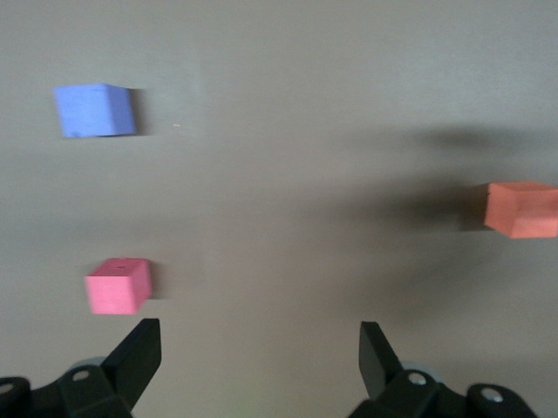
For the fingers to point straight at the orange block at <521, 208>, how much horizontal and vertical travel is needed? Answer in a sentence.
Centering the claw on the orange block at <521, 208> means moving it 0.312 metres to the right and 0.045 metres up.
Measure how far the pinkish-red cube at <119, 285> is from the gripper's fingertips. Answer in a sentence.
The separation between the fingertips and the pinkish-red cube at <119, 285> measures 0.366 metres.
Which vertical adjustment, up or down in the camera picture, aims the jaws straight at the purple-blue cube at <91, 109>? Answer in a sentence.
In the wrist camera image, pointing straight at the purple-blue cube at <91, 109> requires the gripper to move up.
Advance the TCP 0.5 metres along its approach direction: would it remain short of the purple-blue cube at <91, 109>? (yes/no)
no
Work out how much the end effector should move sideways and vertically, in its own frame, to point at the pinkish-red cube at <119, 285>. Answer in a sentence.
In the gripper's own frame, pointing the fingers straight at the pinkish-red cube at <119, 285> calls for a shift of 0.213 metres to the left and 0.063 metres down.
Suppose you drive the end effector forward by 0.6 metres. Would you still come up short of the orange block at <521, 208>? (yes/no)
no
